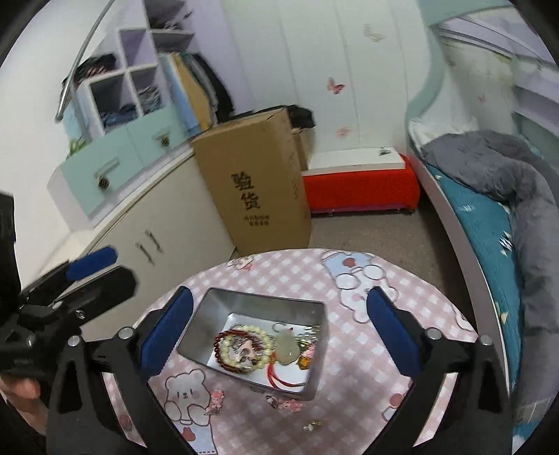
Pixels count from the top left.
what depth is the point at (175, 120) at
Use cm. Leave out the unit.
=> 98.8
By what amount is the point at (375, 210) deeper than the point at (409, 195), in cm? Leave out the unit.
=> 23.8
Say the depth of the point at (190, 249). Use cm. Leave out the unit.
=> 100.7
